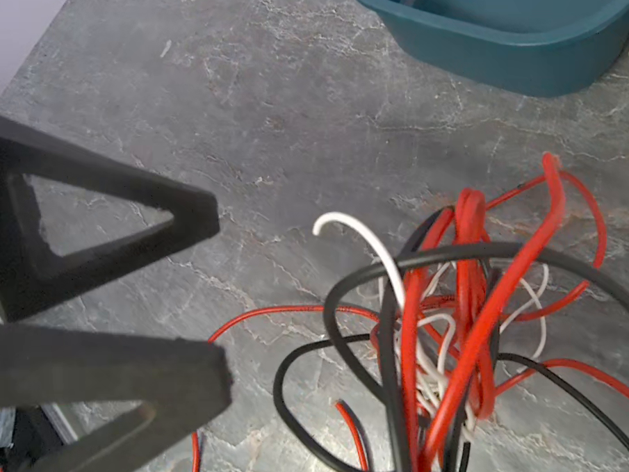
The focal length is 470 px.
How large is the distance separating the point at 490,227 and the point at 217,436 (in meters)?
0.196

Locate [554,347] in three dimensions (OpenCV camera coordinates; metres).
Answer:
(0.116, 0.051, 0.208)

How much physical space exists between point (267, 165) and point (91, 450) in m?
0.239

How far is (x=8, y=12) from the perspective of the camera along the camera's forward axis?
0.532m

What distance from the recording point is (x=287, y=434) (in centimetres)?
26.9

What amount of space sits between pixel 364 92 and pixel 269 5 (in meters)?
0.120

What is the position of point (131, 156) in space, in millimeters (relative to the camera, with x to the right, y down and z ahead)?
(-136, -59, 400)

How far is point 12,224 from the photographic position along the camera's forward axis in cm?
17.2

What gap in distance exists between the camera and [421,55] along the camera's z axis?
266 millimetres

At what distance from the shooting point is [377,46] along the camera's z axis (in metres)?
0.308

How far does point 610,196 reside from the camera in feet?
0.691

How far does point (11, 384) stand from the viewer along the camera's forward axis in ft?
0.292

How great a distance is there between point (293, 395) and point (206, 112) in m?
0.208

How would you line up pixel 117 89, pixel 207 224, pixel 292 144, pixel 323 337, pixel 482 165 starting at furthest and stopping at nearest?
pixel 117 89 > pixel 292 144 > pixel 323 337 > pixel 482 165 > pixel 207 224

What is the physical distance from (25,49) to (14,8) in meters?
0.035

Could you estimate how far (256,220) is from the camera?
32.0 centimetres

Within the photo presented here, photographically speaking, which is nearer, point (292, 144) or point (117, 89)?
point (292, 144)

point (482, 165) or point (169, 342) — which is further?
point (482, 165)

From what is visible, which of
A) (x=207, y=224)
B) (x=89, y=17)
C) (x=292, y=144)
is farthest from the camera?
(x=89, y=17)

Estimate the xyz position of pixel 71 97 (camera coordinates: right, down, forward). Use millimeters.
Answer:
(-207, -115, 462)

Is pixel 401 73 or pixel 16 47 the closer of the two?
pixel 401 73

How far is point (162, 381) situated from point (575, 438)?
18.5 centimetres

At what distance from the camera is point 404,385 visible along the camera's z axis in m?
0.085
